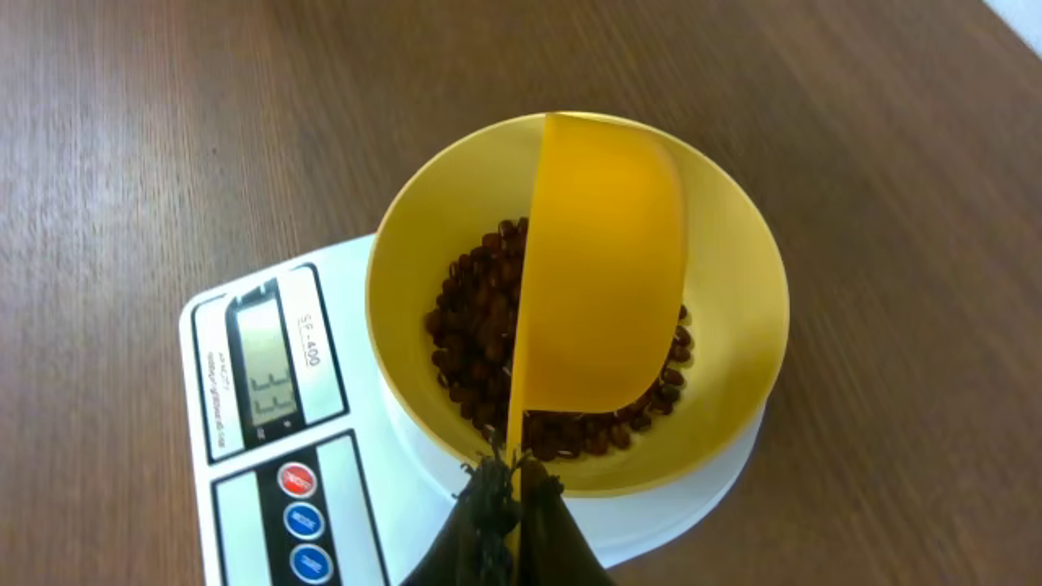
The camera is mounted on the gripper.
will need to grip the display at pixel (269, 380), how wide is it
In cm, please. It's about 1.7 centimetres across.
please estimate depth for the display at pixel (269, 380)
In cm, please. Roughly 20.5 centimetres from the viewpoint.
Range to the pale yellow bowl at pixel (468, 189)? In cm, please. The camera is 18.1 centimetres from the pale yellow bowl at pixel (468, 189).
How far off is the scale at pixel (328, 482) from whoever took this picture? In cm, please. It's about 18.8 centimetres away.
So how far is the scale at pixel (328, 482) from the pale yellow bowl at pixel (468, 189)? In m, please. About 0.115 metres, straight-line.
